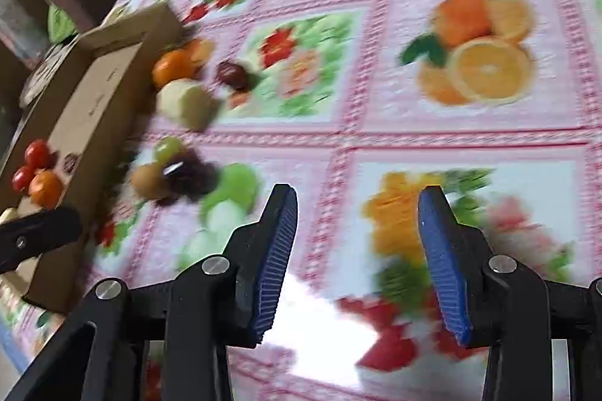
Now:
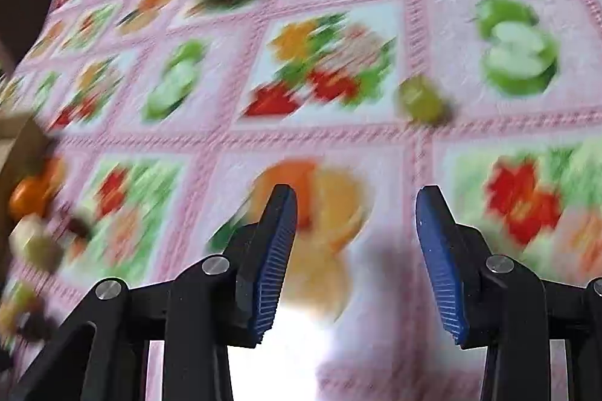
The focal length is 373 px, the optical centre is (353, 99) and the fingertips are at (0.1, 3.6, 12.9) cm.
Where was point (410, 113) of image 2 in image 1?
out of view
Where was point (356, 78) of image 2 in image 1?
out of view
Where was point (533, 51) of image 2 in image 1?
out of view
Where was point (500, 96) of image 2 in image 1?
out of view
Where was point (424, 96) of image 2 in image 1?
out of view
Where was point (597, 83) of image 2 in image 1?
out of view
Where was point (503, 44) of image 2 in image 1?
out of view
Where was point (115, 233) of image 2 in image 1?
[286, 76]
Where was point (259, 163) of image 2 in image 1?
out of view
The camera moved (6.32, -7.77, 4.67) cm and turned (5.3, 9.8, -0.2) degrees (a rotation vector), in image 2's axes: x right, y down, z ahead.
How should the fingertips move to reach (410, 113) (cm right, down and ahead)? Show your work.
Match in image 1: out of view, so can't triangulate
Depth ≈ 18.5 cm
Right of the camera = (x − centre x) × depth / focal length = (410 − 353) × 18.5 / 373 = 2.8 cm
Down from the camera = (y − centre y) × depth / focal length = (113 − 99) × 18.5 / 373 = 0.7 cm
Offset = (right, down, depth) − fingertips = (2.8, 0.7, 18.5) − (0.1, 3.6, 12.9) = (2.7, -2.9, 5.6) cm
Between the fingers? no
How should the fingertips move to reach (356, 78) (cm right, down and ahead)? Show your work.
Match in image 1: out of view, so can't triangulate
Depth ≈ 22.1 cm
Right of the camera = (x − centre x) × depth / focal length = (356 − 353) × 22.1 / 373 = 0.2 cm
Down from the camera = (y − centre y) × depth / focal length = (78 − 99) × 22.1 / 373 = -1.2 cm
Offset = (right, down, depth) − fingertips = (0.2, -1.2, 22.1) − (0.1, 3.6, 12.9) = (0.1, -4.8, 9.2) cm
Between the fingers? no
